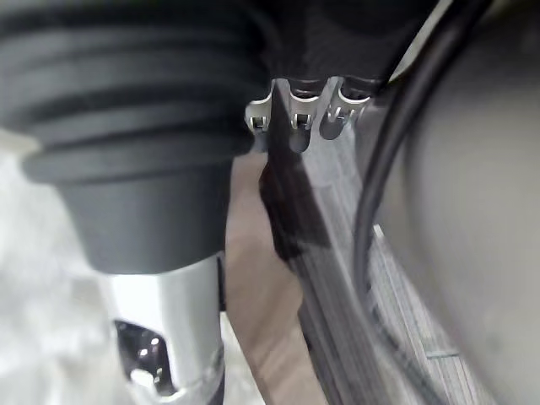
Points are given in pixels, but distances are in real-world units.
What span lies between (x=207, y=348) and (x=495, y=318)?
10.8 centimetres

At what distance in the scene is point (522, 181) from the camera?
7.8 centimetres

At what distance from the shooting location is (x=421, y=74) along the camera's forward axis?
7.8cm

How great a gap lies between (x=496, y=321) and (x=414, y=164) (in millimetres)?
70

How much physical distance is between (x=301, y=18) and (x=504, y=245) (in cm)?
9.7

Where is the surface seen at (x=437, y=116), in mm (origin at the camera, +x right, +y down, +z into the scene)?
(66, -36, 95)

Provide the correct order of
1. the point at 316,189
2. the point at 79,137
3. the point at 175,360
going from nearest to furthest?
the point at 79,137, the point at 175,360, the point at 316,189

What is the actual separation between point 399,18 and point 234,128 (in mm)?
55

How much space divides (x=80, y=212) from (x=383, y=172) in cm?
10.0

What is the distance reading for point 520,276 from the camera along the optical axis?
0.083m

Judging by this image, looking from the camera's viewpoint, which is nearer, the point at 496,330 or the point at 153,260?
the point at 153,260

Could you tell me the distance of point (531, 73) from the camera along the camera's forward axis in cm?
6.2

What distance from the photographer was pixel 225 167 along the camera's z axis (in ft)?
0.220

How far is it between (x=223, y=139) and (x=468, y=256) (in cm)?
10.5

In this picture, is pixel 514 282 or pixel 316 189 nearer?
pixel 514 282

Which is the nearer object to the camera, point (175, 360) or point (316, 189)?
point (175, 360)

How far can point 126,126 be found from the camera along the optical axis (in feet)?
0.165

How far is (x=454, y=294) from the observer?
0.364 feet

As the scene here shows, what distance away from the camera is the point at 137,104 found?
0.161 ft

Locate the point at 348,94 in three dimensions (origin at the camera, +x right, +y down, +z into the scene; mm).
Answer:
(41, -57, 122)

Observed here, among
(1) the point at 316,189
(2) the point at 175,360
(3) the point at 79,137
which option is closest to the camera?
(3) the point at 79,137

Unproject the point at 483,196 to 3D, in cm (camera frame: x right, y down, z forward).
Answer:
(7.9, -0.6, 9.1)

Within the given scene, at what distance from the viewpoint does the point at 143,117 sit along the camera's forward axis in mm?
50
